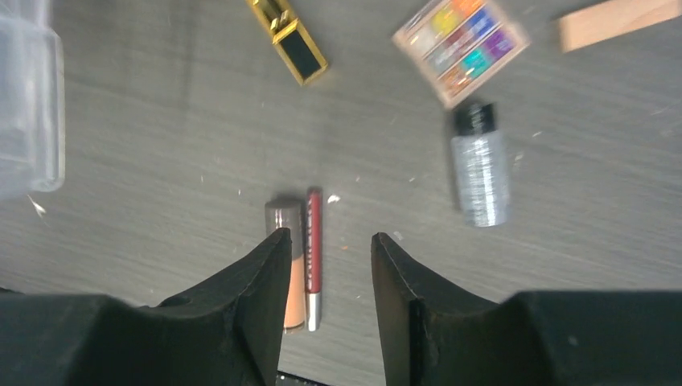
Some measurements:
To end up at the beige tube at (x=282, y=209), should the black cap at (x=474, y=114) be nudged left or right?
Left
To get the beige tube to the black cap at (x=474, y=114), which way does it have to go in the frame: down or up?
Up
